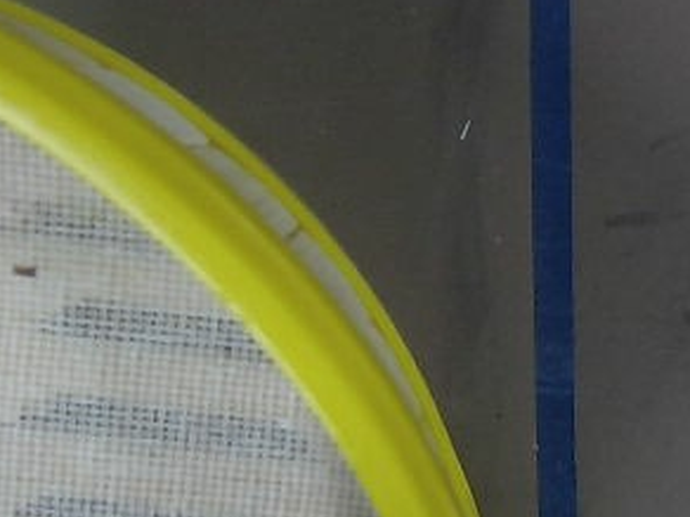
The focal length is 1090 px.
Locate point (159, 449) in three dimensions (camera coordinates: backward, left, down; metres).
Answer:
(-0.158, 0.027, 0.028)

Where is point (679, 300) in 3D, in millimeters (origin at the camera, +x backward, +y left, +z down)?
(-273, -85, 11)

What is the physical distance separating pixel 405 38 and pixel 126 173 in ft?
0.591

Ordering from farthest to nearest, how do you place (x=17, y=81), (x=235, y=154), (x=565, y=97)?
(x=565, y=97) → (x=235, y=154) → (x=17, y=81)

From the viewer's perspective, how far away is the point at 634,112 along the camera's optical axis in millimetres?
273

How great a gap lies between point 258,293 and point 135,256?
0.057m

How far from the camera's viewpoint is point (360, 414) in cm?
10.8

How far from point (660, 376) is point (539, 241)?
0.152ft

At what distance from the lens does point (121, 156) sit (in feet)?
0.336

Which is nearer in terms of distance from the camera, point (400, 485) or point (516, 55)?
point (400, 485)

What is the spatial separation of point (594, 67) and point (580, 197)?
3.2cm

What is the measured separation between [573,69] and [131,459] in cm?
16.3

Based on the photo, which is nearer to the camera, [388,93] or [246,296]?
[246,296]

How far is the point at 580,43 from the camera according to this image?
27.3cm

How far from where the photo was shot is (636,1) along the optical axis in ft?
0.895

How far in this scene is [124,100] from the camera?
10.6 centimetres

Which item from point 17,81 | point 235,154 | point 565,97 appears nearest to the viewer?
point 17,81

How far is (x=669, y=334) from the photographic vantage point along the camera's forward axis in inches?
10.75

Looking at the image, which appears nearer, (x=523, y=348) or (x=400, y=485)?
(x=400, y=485)

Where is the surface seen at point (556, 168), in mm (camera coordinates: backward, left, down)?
(-273, -53, -22)

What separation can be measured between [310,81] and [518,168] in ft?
0.183

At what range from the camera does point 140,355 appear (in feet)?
0.517

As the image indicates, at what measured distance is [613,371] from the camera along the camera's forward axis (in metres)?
0.273
